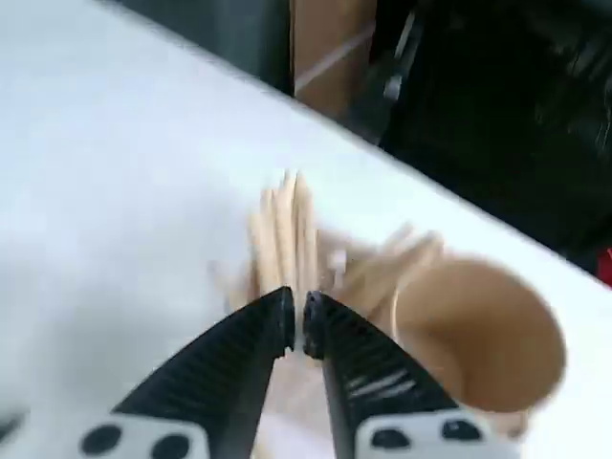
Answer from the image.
Ranking the point at (397,100) and the point at (226,215) by distance from the camera, which comes out farther? Reply in plain English.
Answer:
Between the point at (226,215) and the point at (397,100), the one that lies farther from the camera is the point at (397,100).
Out of the point at (483,291) and the point at (28,36), which is closer in? Reply in plain English.
Answer:
Between the point at (483,291) and the point at (28,36), the one that comes first in depth is the point at (483,291).
Tell me the depth offset from the point at (242,163) to the point at (191,70). A rough figure will do. Reply in plain English.
Answer:
The camera's distance to the point at (191,70) is greater than its distance to the point at (242,163) by 7 cm.
